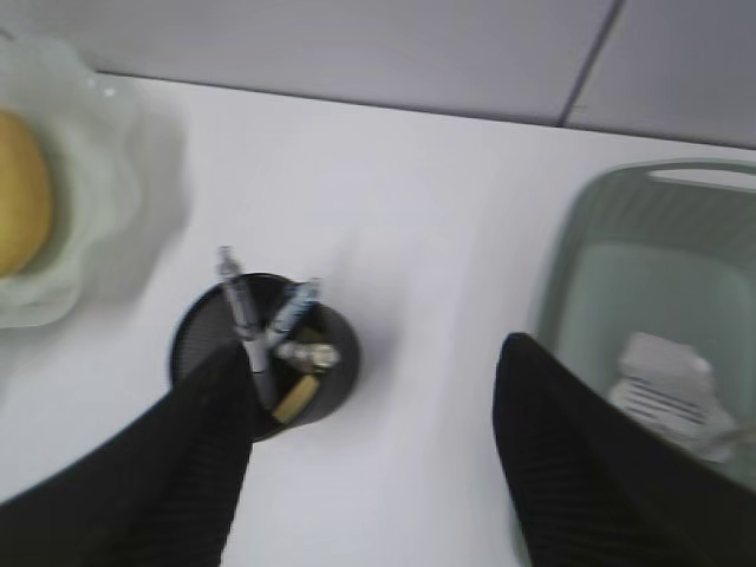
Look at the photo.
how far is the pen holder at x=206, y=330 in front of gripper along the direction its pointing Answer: Close to 16.9 centimeters.
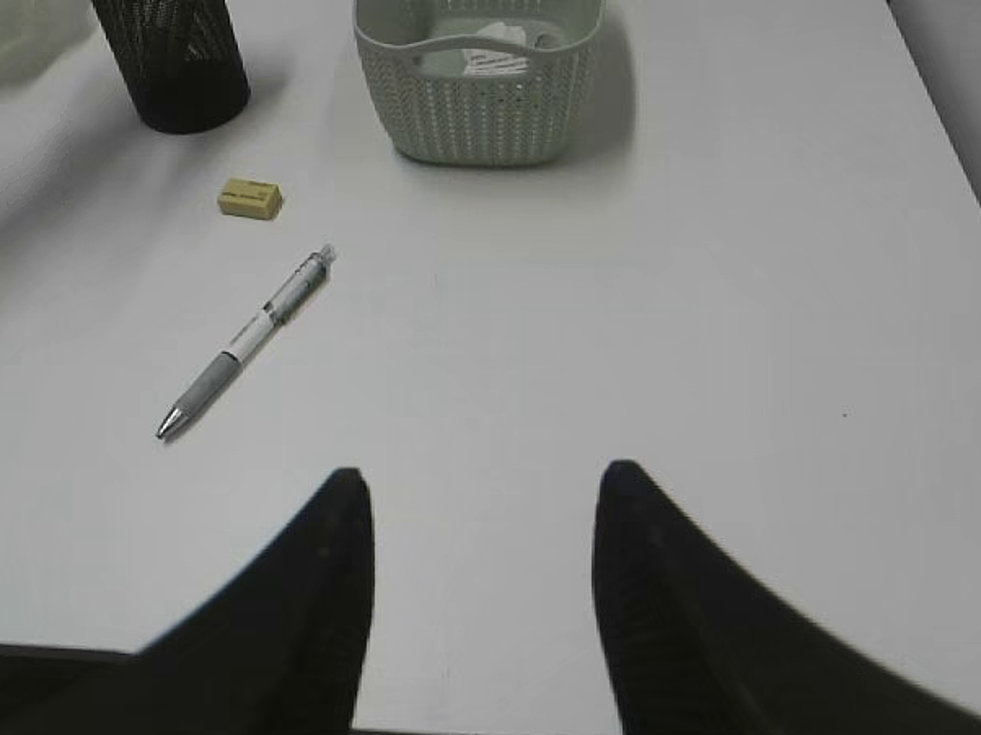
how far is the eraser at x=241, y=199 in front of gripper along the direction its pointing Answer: Close to 39.1 centimeters.
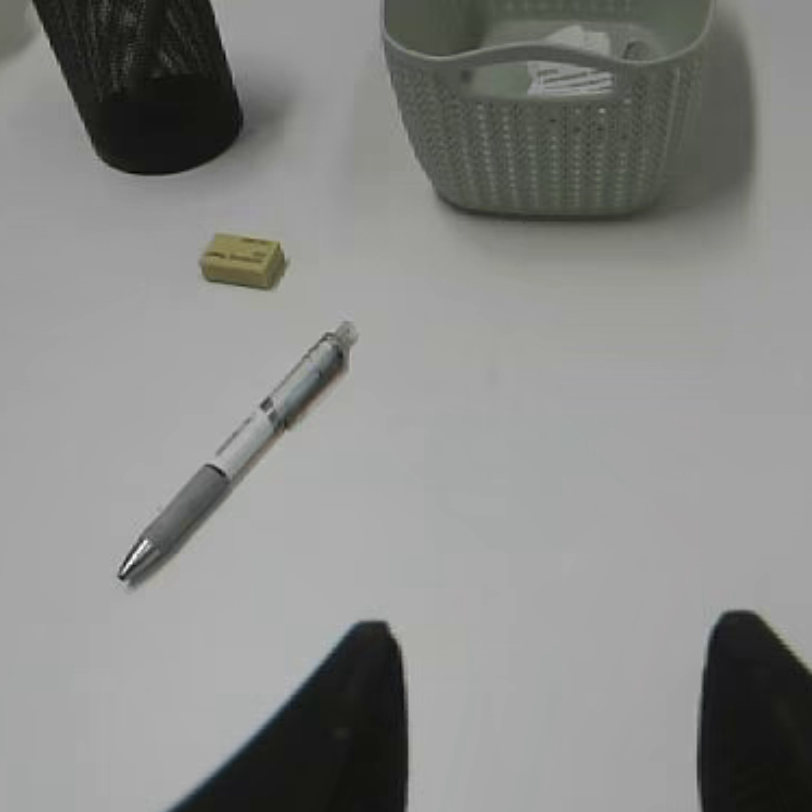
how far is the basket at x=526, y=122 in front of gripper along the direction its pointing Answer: Close to 39.3 centimeters.
